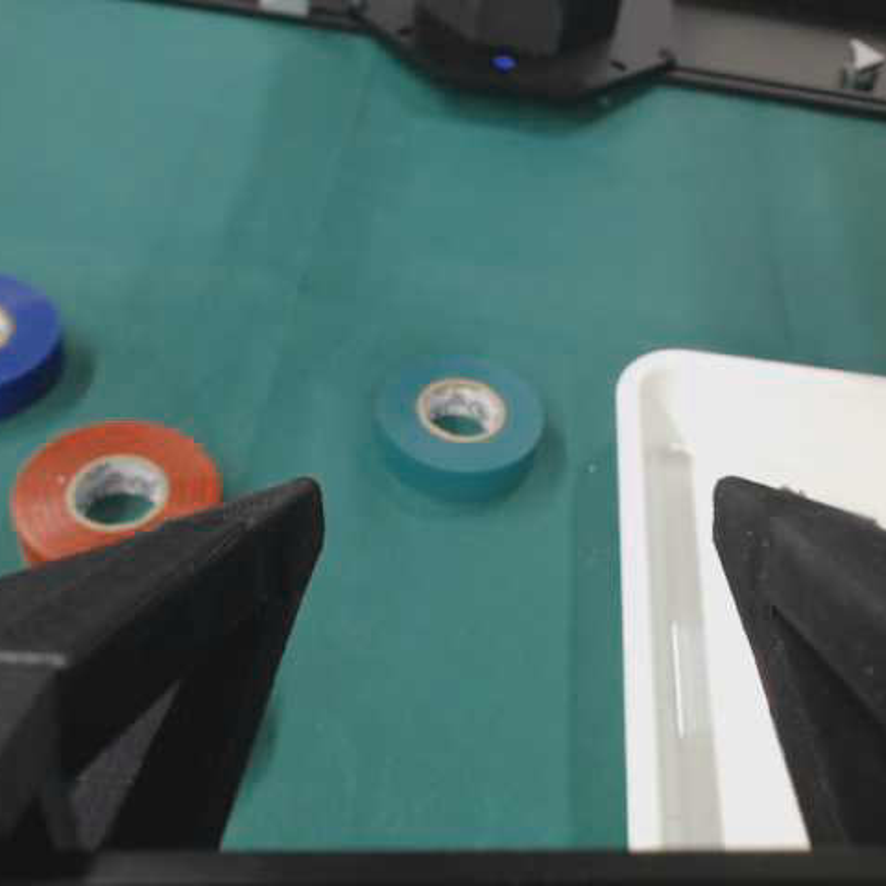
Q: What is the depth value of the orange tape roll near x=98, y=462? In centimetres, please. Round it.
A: 45 cm
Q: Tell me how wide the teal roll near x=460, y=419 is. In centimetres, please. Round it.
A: 7 cm
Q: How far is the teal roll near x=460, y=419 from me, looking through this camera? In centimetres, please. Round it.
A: 51 cm
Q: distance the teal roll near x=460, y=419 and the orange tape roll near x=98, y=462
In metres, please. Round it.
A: 0.15 m
